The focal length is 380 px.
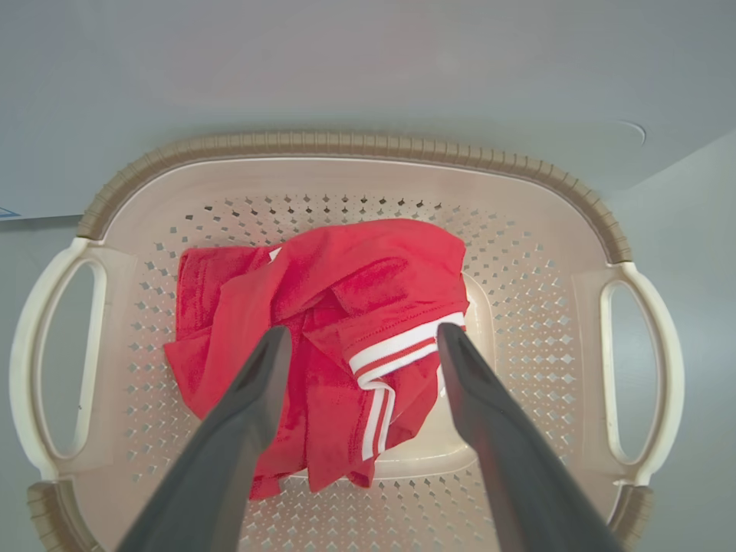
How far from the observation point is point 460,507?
0.233 m

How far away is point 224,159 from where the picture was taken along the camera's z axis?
182mm

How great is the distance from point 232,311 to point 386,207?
0.104m

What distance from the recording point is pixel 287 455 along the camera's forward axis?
0.674 ft

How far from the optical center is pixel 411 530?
216 millimetres

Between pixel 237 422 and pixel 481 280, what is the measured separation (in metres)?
0.237

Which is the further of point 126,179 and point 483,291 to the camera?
point 483,291

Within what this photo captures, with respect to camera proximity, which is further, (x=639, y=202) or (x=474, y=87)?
(x=639, y=202)

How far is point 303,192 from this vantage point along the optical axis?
20.6 centimetres

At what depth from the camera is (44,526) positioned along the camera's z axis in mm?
133

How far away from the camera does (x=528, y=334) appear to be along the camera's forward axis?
0.821ft

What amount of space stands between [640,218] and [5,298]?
535 millimetres

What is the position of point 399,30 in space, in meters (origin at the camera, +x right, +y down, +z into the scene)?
(0.011, -0.086, 0.130)

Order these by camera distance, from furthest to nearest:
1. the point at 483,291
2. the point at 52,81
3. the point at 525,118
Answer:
the point at 483,291
the point at 525,118
the point at 52,81

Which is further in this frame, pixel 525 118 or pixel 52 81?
pixel 525 118

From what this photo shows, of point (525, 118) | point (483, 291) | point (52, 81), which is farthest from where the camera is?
point (483, 291)

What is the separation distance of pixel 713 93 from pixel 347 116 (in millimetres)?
189

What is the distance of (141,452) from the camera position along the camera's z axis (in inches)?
7.58

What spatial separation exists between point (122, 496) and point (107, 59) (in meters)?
0.187

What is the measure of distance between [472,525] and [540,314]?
12.9cm

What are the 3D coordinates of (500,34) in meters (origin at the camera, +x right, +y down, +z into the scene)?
(0.049, -0.089, 0.137)

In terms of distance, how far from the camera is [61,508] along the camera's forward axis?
14.2 centimetres

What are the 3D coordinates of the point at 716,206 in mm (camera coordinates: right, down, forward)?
(331, -66, 354)
